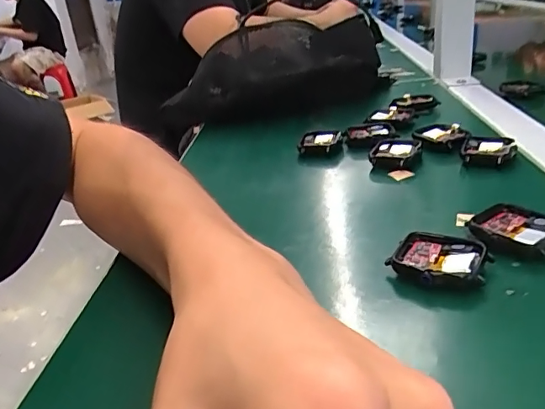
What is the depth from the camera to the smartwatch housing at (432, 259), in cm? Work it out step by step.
Edge pixels: (384, 262), (484, 278)
True size across the view ≈ 5.3 cm
Size in the image = √((484 − 384)² + (278 − 262)²) = 101 px
Focal length ≈ 480 px
Distance from the camera = focal length × true size / size in the image = 480 × 5.3 / 101 = 25.2 cm
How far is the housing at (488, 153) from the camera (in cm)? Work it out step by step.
Edge pixels: (460, 150), (517, 152)
True size across the view ≈ 4.4 cm
Size in the image = √((517 − 460)² + (152 − 150)²) = 57 px
Distance from the camera = focal length × true size / size in the image = 480 × 4.4 / 57 = 37.1 cm
